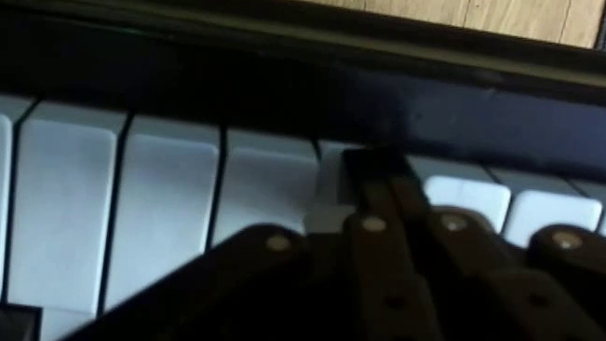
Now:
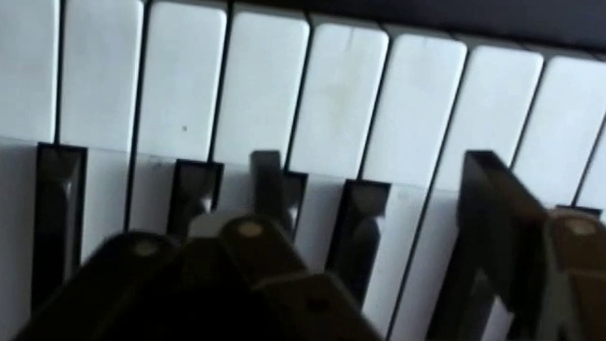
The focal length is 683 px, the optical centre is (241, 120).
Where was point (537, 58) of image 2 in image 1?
[595, 205]
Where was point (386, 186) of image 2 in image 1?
out of view
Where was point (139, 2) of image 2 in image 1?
[112, 132]
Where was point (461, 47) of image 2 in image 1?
[504, 191]
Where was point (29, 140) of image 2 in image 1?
out of view
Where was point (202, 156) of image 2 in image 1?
hidden
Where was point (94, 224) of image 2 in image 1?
out of view
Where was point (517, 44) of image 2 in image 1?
[563, 182]
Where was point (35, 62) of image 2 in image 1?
out of view
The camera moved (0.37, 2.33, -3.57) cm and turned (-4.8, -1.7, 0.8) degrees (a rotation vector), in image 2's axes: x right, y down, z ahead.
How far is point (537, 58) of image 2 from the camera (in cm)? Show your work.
In image 1: (595, 205)
Lens distortion: small
Without the rotation = (595, 205) rotated by (4.8, 1.7, -0.8) degrees = (619, 143)
Shift in y = 143 - 58 = 85 px
Pixels from centre = 143 - 120 = 23 px
Depth = (focal length · move down - pixels from centre · move ahead) / shift = (683 · 2.33 - 23 · (-3.57)) / 85 = (1591.39 - (-82.11)) / 85 = 1673.5 / 85 = 19.7 cm
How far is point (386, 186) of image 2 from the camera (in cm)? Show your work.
In image 1: out of view, so can't triangulate
Depth by eye ≈ 21.0 cm
